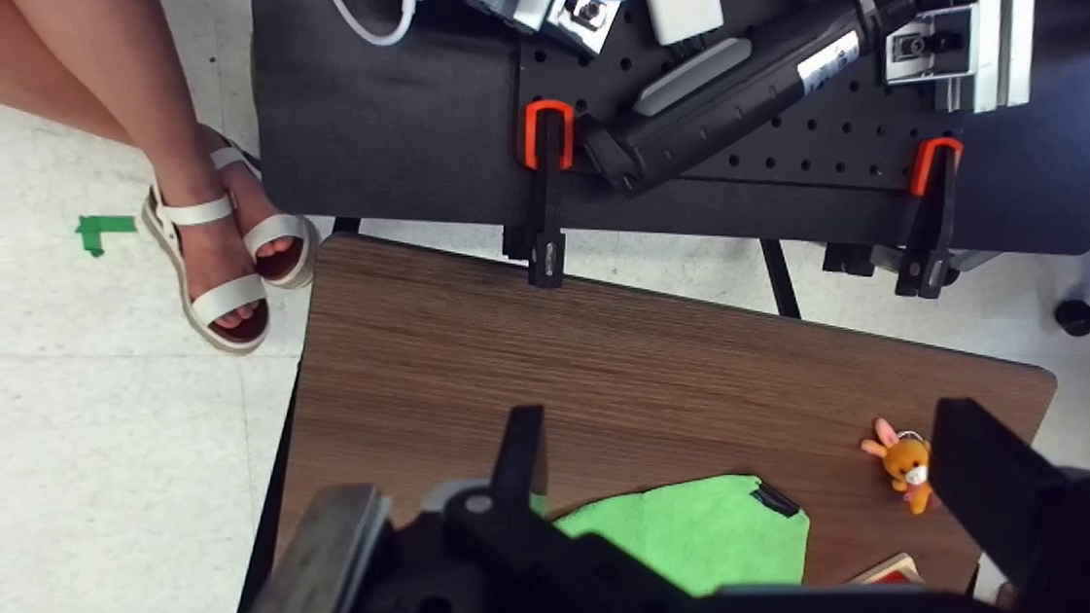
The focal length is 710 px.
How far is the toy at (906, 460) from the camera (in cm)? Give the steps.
Real size: about 7.9 cm
Endpoints: (875, 420), (931, 492)
Size in pixels = sqrt((931 - 875)^2 + (492 - 420)^2) = 91 px
Depth = focal length * real size / size in pixels = 710 * 7.9 / 91 = 61.6 cm
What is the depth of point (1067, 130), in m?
0.544
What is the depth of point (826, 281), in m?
1.378
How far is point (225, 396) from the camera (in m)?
1.249
